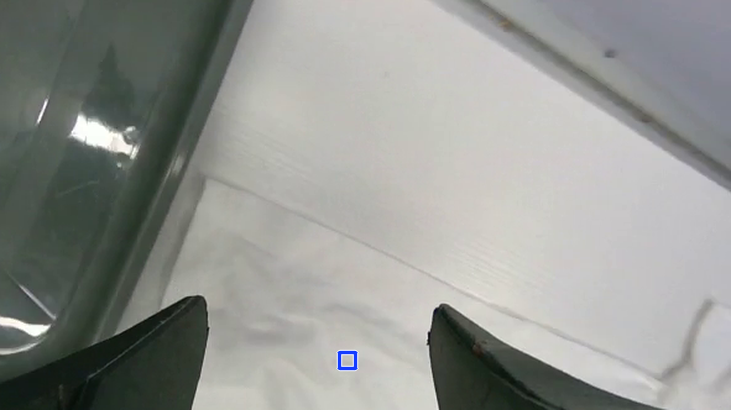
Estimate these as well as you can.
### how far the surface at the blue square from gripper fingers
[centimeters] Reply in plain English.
18.5 centimetres in a straight line.

